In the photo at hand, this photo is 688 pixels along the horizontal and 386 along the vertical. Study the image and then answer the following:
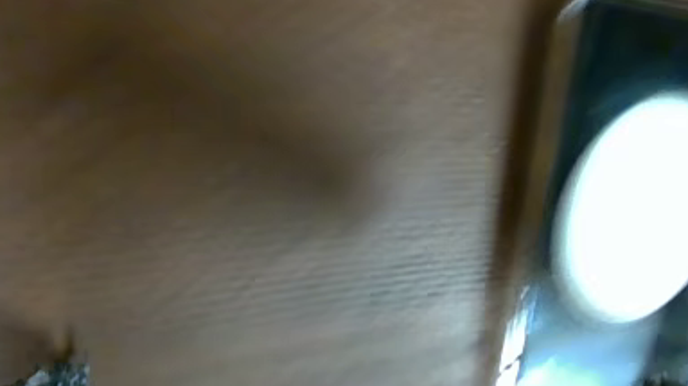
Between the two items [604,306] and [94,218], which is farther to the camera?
[604,306]

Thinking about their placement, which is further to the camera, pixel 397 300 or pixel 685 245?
pixel 685 245

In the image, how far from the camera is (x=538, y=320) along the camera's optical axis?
0.141 metres

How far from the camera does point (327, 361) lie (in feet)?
0.425

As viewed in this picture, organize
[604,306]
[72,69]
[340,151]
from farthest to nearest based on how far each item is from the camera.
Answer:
1. [604,306]
2. [340,151]
3. [72,69]

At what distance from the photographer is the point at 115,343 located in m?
0.111

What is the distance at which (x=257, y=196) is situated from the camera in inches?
4.57

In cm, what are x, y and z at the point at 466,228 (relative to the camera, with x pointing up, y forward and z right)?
(-0.8, 13.7, 2.9)

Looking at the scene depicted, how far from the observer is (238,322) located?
120 millimetres

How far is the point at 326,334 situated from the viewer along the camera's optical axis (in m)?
0.128

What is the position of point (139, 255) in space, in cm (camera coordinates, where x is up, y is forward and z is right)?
(-1.2, 11.0, -3.8)

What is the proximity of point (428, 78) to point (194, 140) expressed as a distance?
51 mm

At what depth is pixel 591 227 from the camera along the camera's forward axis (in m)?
0.140

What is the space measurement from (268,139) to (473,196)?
0.051 metres

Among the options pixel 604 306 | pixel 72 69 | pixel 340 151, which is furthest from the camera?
pixel 604 306

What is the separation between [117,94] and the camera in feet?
0.337

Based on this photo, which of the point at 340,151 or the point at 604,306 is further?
the point at 604,306

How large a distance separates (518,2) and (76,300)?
110 millimetres

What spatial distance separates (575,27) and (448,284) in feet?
0.214

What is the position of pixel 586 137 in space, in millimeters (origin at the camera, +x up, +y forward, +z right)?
(13, 133, 56)

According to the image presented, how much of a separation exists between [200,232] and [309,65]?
0.127ft

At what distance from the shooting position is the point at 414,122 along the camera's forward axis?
126 millimetres
